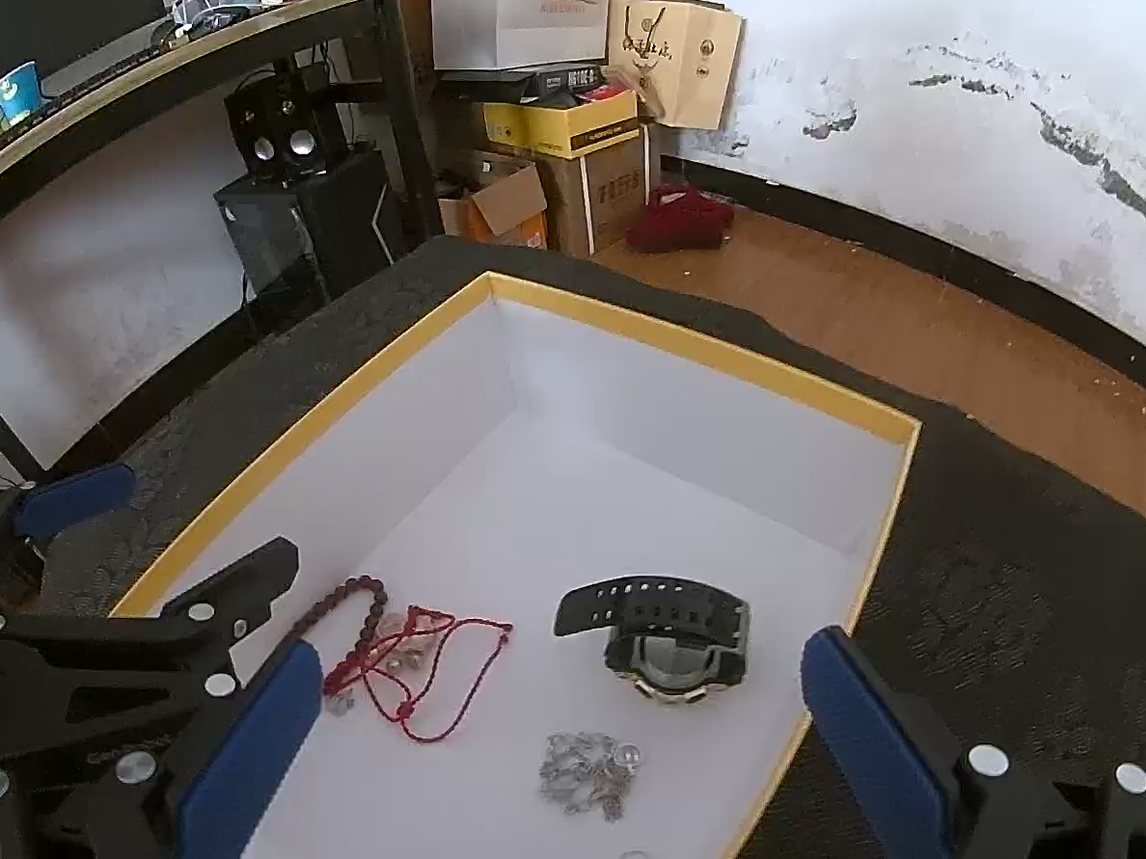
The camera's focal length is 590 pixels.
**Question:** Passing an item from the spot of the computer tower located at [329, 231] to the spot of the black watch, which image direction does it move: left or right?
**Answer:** Right

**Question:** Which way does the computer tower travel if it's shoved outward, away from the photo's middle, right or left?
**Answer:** Left

